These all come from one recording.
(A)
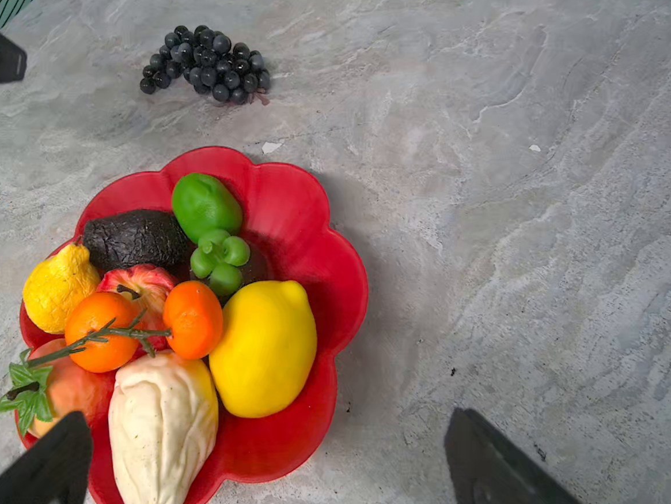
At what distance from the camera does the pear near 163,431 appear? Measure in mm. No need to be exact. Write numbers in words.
Two hundred seven millimetres.
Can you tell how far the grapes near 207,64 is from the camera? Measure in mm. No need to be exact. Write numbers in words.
Three hundred eighty-eight millimetres.
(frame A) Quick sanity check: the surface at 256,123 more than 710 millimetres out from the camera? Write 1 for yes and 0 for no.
0
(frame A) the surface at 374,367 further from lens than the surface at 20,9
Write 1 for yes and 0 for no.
0
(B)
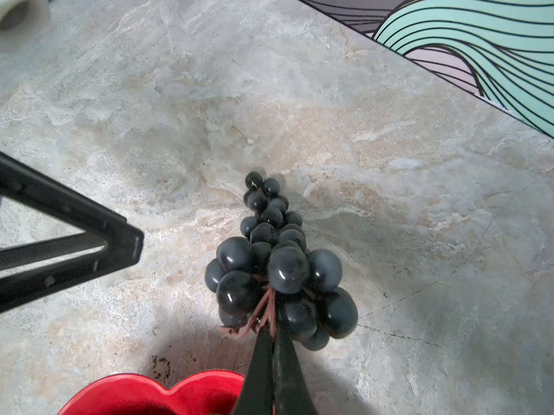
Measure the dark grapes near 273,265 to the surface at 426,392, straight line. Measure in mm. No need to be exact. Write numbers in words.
One hundred ninety-six millimetres.
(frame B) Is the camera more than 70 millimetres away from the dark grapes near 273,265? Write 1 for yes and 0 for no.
1
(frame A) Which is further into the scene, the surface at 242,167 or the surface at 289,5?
The surface at 289,5.
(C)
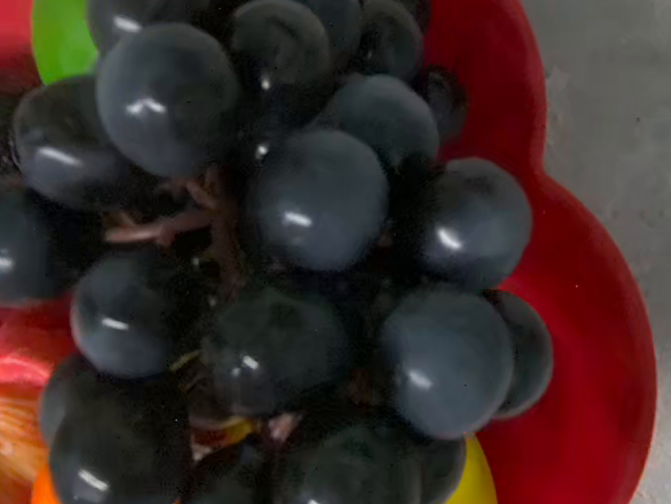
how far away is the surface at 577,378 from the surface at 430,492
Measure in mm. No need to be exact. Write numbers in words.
Seventy millimetres.
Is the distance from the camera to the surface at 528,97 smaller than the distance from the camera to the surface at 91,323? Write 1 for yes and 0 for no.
0
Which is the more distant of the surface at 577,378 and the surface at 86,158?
The surface at 577,378.
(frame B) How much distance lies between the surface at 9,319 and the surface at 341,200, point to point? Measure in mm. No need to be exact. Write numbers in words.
Three hundred thirty-two millimetres.
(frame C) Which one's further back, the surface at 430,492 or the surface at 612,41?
The surface at 612,41.
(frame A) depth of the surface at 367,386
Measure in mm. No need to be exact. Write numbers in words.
Two hundred eighty-nine millimetres.
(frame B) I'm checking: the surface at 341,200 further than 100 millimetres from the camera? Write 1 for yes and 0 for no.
1
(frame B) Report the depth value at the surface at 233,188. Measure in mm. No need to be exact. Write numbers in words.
Two hundred forty-eight millimetres.
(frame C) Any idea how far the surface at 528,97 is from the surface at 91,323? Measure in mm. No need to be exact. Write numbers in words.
One hundred two millimetres.
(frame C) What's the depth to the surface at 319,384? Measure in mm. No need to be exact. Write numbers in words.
Ninety-one millimetres.
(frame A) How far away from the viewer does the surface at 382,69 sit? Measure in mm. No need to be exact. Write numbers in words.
Four hundred forty-two millimetres.
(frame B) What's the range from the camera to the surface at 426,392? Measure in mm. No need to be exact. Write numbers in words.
One hundred ninety-three millimetres.
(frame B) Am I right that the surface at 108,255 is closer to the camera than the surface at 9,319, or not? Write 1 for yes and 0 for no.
1
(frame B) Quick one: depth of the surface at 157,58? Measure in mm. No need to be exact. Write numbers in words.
Three hundred seven millimetres.
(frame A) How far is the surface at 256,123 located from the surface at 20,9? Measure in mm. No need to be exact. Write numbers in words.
Six hundred twelve millimetres.
